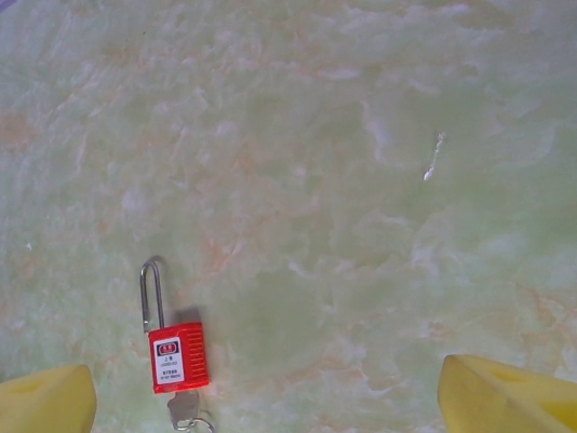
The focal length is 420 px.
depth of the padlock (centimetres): 29.8
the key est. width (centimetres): 2.1
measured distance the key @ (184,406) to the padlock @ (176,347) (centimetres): 4.3
